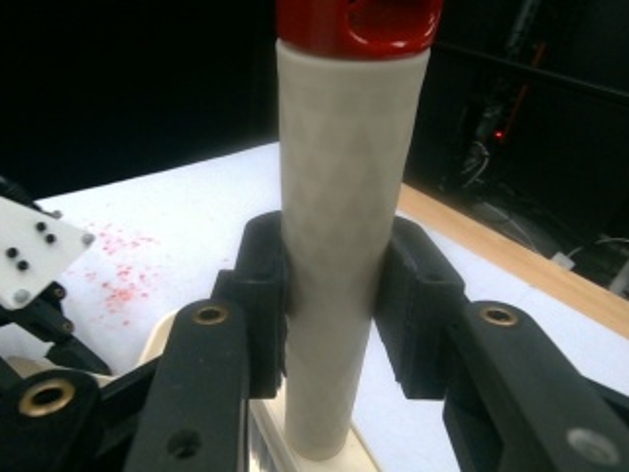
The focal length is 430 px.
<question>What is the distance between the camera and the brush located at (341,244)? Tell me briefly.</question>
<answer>Maybe 8.0 cm.</answer>
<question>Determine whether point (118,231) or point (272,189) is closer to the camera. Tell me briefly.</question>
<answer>It's point (118,231).</answer>
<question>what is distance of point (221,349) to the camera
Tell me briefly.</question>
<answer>Roughly 6.2 cm from the viewpoint.</answer>
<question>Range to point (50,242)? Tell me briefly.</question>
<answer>Maybe 19.5 cm.</answer>
